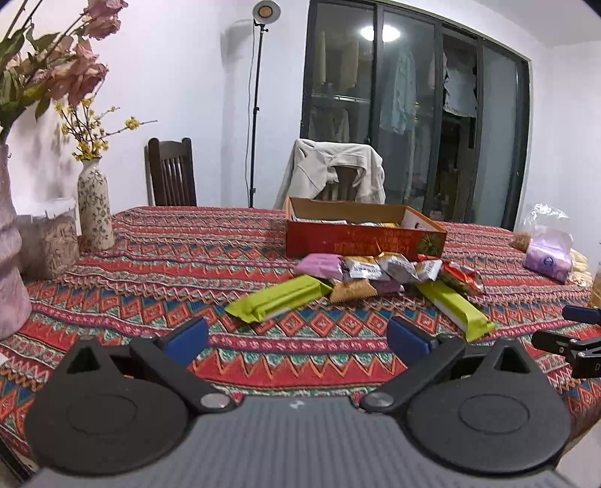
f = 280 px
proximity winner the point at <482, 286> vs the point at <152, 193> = point at <482, 286>
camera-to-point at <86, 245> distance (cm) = 45.1
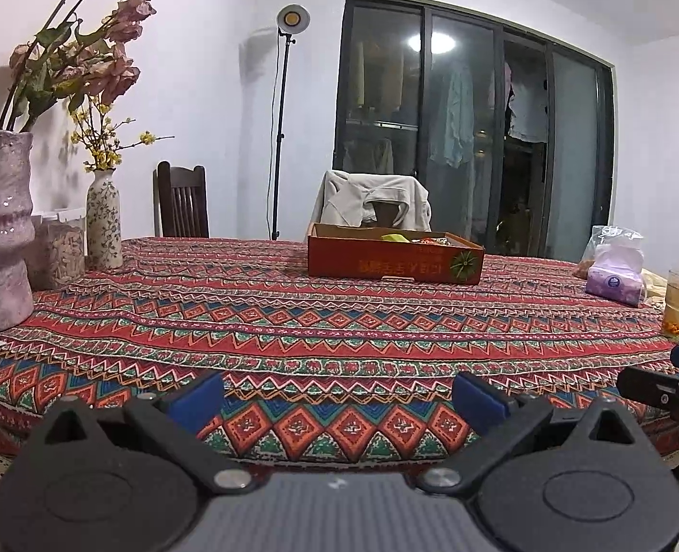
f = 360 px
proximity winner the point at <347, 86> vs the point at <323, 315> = point at <323, 315>
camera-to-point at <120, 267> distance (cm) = 58.1
